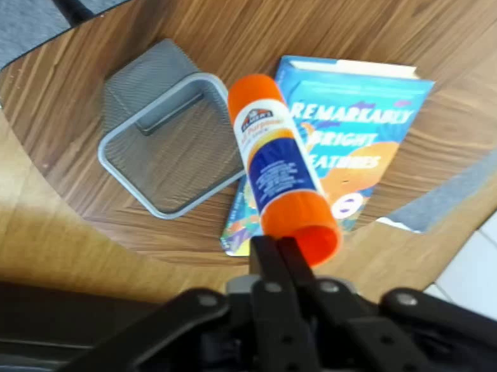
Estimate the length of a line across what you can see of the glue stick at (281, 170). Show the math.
True size ≈ 2.4 cm
Edges: (249, 184), (305, 160)
Apparent size = √((305 - 249)² + (184 - 160)²) = 61 px
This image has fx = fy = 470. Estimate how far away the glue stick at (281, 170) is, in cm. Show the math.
Depth = focal length × true size / apparent size = 470 × 2.4 / 61 = 18.5 cm
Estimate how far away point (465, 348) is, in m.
0.10
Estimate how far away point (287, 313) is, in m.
0.11
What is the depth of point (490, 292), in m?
2.24
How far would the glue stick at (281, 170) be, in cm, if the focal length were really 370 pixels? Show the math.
Depth = focal length × true size / apparent size = 370 × 2.4 / 61 = 14.6 cm
